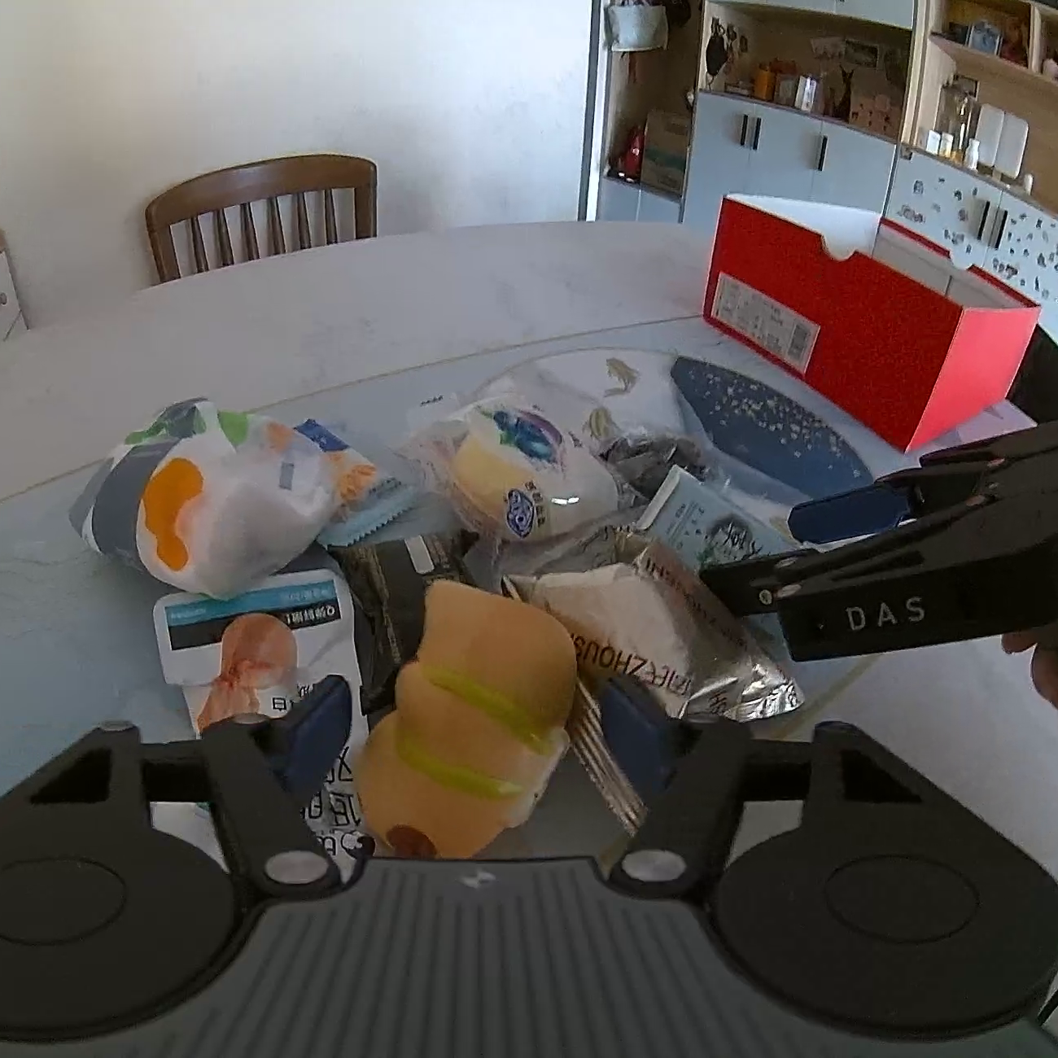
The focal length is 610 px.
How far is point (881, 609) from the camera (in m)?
0.123
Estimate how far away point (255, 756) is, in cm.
8.6
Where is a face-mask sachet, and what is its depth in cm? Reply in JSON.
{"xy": [255, 642], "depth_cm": 19.9}
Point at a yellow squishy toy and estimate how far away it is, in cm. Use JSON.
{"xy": [483, 716], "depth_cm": 13.2}
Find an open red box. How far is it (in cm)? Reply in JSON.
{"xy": [865, 325], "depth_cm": 32.0}
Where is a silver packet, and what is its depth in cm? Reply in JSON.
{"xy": [661, 642], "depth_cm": 16.8}
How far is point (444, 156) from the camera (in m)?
1.124
